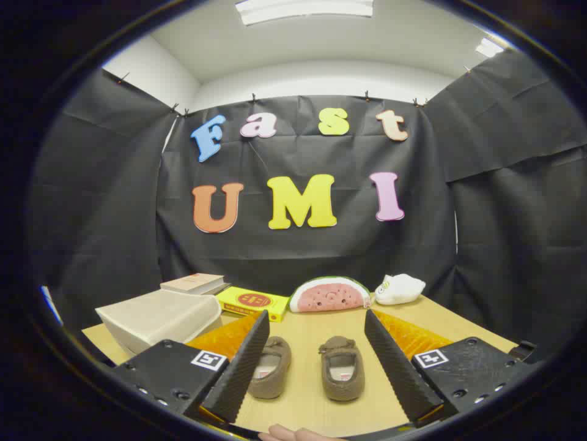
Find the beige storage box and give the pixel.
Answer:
(161,318)

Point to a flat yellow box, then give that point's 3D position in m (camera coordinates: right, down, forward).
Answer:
(252, 302), at (-0.154, 0.327, 0.634)

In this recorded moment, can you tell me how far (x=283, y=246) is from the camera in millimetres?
999

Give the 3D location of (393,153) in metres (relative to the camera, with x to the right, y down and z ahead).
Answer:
(0.573, -0.462, 0.991)

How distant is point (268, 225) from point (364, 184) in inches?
22.43

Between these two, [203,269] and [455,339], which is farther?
[203,269]

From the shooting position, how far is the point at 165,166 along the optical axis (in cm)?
113.9

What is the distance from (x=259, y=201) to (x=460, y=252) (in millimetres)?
1199

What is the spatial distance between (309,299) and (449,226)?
0.906 metres

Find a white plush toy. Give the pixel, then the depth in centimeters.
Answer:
[400,289], 58.1 centimeters

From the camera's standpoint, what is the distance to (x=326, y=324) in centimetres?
54.3

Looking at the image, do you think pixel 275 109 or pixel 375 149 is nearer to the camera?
pixel 375 149

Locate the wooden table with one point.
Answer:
(304,416)

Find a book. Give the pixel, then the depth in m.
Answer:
(194, 283), 0.685 m

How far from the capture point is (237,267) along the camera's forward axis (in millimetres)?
1003

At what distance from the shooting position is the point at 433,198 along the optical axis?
90.2 cm

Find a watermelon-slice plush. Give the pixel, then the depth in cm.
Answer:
[329, 295], 62.5 cm

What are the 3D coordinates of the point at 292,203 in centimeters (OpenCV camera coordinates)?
(-0.6, -10.4, 102.8)

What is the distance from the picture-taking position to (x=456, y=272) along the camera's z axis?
82.0cm

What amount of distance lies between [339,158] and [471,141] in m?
0.807

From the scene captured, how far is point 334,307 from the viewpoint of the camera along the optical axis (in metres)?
0.617

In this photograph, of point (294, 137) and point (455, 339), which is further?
point (294, 137)

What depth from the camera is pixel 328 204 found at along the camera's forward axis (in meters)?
1.002
